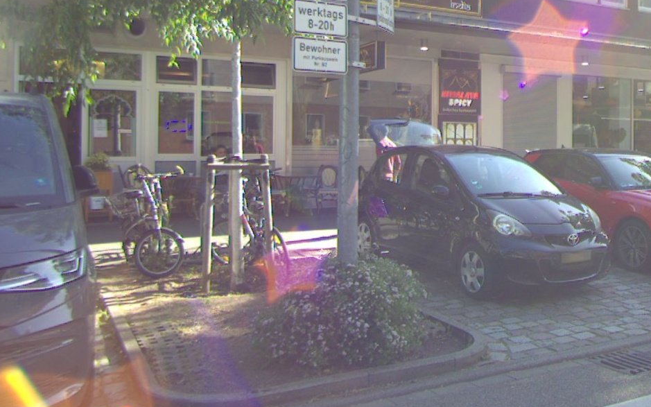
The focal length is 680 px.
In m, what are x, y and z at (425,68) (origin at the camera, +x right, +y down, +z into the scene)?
(2.28, -2.95, 15.31)

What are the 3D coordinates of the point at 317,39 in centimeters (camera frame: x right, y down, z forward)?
(-5, -109, 471)

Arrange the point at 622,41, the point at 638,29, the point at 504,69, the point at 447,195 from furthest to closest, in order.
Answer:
the point at 638,29 → the point at 504,69 → the point at 622,41 → the point at 447,195

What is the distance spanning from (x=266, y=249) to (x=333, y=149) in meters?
7.23

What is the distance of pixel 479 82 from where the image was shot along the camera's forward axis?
15549 millimetres

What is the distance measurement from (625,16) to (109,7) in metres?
14.9

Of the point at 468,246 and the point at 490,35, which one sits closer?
the point at 468,246

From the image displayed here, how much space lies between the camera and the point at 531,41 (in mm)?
14130

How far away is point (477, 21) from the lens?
50.5 feet

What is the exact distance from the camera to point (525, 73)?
1600cm

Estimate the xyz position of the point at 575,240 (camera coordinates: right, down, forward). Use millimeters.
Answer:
(2447, 371, 6460)

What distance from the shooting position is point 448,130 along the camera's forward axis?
1529 centimetres

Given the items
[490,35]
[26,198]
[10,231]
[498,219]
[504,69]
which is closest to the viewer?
[10,231]

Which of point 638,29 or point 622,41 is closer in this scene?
point 622,41

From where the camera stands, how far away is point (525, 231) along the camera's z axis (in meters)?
6.42

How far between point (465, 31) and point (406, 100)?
3.00 metres

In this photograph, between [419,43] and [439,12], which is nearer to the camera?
[419,43]

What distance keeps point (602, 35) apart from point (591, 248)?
1229cm

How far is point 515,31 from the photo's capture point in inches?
526

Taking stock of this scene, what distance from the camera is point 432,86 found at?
49.6 ft

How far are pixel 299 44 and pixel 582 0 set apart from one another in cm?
1433

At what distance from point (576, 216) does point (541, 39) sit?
830 centimetres

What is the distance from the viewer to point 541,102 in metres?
16.3
